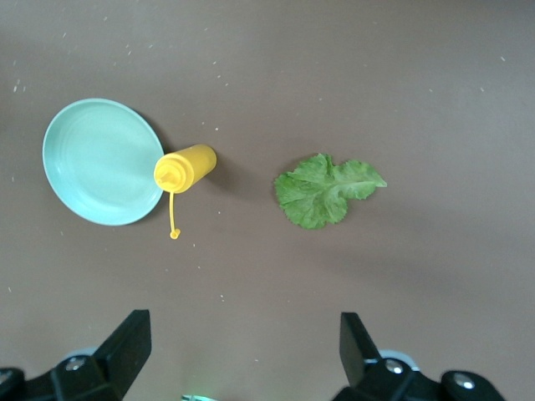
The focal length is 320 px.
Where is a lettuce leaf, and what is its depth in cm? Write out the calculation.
Position in the image: (327, 190)
Endpoints: (286, 215), (360, 161)
Size in the image = sqrt((360 - 286)^2 + (215 - 161)^2) = 92 px
True size: about 14.5 cm
Depth = focal length * true size / size in the image = 320 * 14.5 / 92 = 50.4 cm
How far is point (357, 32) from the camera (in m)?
0.452
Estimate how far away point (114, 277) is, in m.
0.586
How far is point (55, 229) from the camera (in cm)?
56.7
